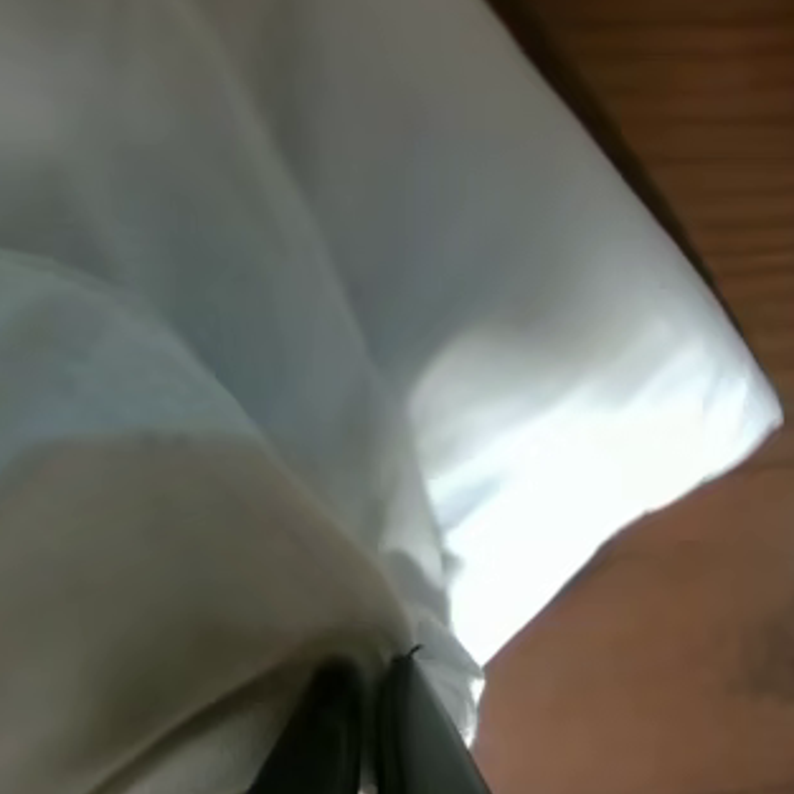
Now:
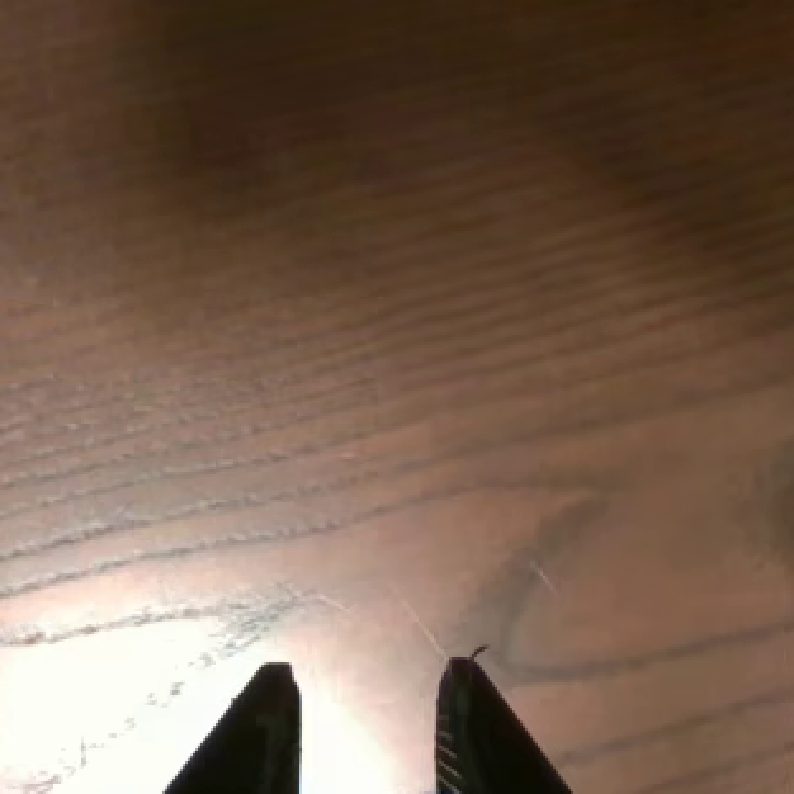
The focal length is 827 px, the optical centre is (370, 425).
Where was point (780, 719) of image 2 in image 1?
out of view
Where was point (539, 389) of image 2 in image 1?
out of view
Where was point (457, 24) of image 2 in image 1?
out of view
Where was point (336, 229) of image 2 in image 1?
out of view
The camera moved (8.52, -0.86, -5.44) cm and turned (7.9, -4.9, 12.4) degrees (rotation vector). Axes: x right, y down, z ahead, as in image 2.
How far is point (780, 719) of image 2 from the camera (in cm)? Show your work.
Same point in image 1: out of view, so can't triangulate
Depth ≈ 23.7 cm
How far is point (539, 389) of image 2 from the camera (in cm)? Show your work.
Same point in image 1: out of view, so can't triangulate
Depth ≈ 21.0 cm
